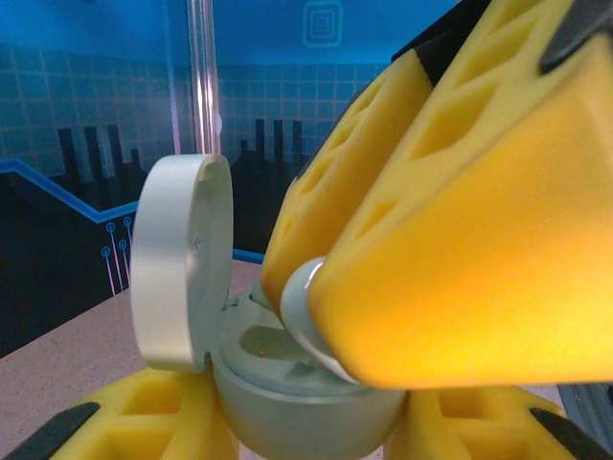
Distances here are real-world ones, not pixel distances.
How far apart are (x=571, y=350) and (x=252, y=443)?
0.172 feet

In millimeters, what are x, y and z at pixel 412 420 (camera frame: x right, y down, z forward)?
(18, 32, 62)

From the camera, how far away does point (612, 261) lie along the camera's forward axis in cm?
3.3

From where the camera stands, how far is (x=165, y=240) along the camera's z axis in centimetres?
5.3

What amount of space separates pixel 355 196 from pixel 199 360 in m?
0.04

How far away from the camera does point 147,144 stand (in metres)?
0.70

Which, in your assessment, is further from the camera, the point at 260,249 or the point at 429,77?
the point at 260,249

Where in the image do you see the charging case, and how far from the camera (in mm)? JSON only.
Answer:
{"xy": [297, 383], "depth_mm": 58}

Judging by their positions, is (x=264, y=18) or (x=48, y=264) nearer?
(x=48, y=264)

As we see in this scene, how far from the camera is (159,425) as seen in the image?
0.191 ft

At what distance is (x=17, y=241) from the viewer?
20.06 inches

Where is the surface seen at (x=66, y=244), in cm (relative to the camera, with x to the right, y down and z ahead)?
(-37.5, 2.4, 57.8)

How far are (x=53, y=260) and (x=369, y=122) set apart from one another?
63.3cm

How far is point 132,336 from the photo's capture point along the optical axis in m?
0.56

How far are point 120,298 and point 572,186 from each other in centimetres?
73.5

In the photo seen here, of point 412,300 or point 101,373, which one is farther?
point 101,373

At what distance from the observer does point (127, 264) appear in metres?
0.69

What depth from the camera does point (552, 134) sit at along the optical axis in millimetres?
31
